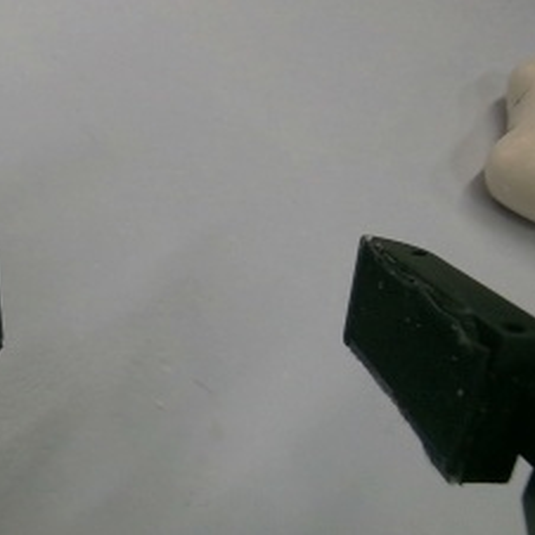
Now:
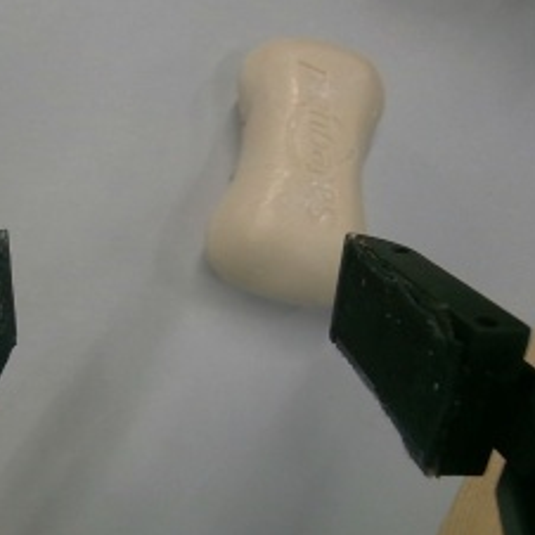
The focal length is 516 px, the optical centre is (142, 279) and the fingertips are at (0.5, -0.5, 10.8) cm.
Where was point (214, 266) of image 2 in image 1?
[491, 183]
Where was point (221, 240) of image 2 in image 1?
[503, 162]
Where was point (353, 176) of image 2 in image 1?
out of view
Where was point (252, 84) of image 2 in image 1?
[532, 74]
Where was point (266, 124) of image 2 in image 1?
out of view
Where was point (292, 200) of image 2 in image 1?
out of view
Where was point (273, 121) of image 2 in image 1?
out of view
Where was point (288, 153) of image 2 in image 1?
out of view
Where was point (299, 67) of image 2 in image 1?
out of view
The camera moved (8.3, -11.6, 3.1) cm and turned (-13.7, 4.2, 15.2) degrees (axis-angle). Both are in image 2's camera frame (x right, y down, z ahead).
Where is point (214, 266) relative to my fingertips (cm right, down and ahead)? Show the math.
In image 1: (491, 183)
Lens distortion: small
Without the rotation = (491, 183) rotated by (13.7, -4.2, -15.2) degrees = (414, -36)
Parallax in y = -36 - 266 = -302 px
Pixels from centre = -36 - 279 = -315 px
Depth = (focal length · move down - pixels from centre · move ahead) / parallax = (516 · (-11.6) - (-315) · 3.1) / (-302) = (-5985.6 - (-976.5)) / (-302) = -5009.1 / (-302) = 16.6 cm
Right of the camera = (x - centre x) · depth / focal length = (214 - 142) · 16.6 / 516 = 2.3 cm
Down from the camera = (y - centre y) · depth / focal length = (266 - 279) · 16.6 / 516 = -0.4 cm
From the fingertips = (right, down, depth) - fingertips = (2.3, -0.4, 16.6) - (0.5, -0.5, 10.8) = (1.8, 0.1, 5.8) cm
Would the fingertips close on that exact spot? no
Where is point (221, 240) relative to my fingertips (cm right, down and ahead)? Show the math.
In image 1: (503, 162)
Lens distortion: small
Without the rotation = (503, 162) rotated by (13.7, -4.2, -15.2) degrees = (423, -63)
Parallax in y = -63 - 240 = -303 px
Pixels from centre = -63 - 279 = -342 px
Depth = (focal length · move down - pixels from centre · move ahead) / parallax = (516 · (-11.6) - (-342) · 3.1) / (-303) = (-5985.6 - (-1060.2)) / (-303) = -4925.4 / (-303) = 16.3 cm
Right of the camera = (x - centre x) · depth / focal length = (221 - 142) · 16.3 / 516 = 2.5 cm
Down from the camera = (y - centre y) · depth / focal length = (240 - 279) · 16.3 / 516 = -1.2 cm
From the fingertips = (right, down, depth) - fingertips = (2.5, -1.2, 16.3) - (0.5, -0.5, 10.8) = (2.0, -0.7, 5.5) cm
Would the fingertips close on that exact spot? no
